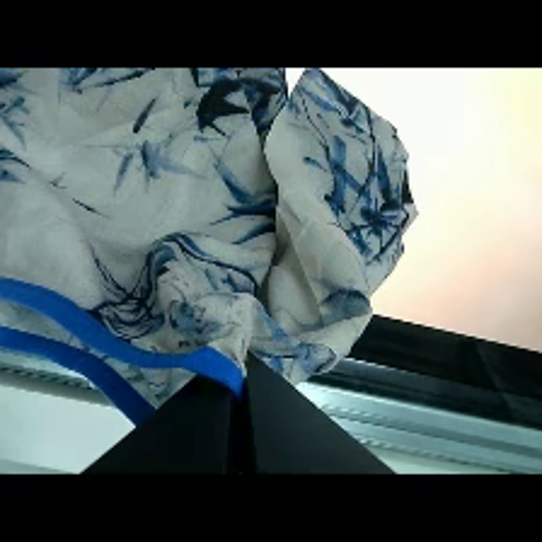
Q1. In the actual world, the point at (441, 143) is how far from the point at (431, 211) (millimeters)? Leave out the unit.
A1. 41

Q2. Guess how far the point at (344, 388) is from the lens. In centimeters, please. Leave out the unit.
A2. 39.8

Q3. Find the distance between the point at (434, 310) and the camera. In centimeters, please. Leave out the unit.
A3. 37.1

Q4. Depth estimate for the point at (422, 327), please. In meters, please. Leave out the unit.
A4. 0.377

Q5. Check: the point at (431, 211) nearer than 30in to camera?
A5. Yes.

